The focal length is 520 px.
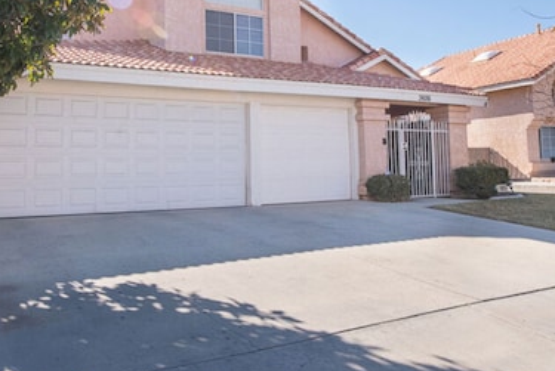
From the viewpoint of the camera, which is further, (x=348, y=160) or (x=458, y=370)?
(x=348, y=160)

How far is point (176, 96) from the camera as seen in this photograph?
11.5 m

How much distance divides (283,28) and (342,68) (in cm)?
240

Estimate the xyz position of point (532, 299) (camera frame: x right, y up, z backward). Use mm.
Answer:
(2657, -1175, -5491)

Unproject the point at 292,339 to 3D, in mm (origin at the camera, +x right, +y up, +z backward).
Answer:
(122, -1223, -4286)

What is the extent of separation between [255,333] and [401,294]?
1.87 meters

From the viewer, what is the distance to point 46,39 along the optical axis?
617 centimetres

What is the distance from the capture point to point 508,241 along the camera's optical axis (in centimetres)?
860

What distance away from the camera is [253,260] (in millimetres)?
6940

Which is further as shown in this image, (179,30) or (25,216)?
(179,30)

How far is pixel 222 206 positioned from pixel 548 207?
8.00 m

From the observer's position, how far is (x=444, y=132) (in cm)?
1516

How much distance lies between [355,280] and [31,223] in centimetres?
635

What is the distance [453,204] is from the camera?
42.6 feet

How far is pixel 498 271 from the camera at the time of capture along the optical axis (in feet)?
21.7

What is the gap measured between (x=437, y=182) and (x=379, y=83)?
11.6 ft

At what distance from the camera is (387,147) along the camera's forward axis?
14.3 m

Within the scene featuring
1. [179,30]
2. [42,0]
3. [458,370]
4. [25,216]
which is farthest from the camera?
[179,30]

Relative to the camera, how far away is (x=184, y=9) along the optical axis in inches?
535

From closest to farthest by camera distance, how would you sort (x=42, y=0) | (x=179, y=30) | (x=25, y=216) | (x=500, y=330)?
1. (x=500, y=330)
2. (x=42, y=0)
3. (x=25, y=216)
4. (x=179, y=30)

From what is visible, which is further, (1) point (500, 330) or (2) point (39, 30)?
(2) point (39, 30)

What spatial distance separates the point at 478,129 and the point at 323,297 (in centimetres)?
2192

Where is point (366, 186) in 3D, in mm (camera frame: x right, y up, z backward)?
(2367, -17, -13767)
